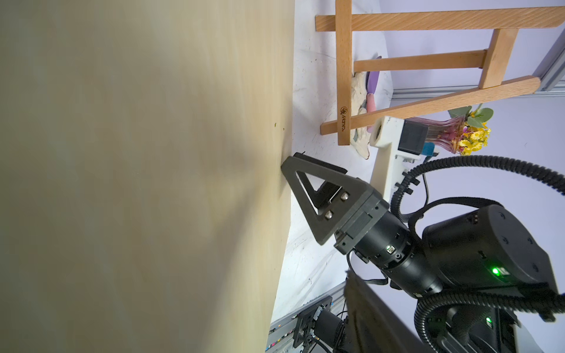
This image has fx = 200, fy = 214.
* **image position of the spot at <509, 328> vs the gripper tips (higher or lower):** lower
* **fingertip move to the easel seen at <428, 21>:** 203 mm to the right; 140 mm up; 262 mm forward
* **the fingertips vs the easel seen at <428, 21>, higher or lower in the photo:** lower
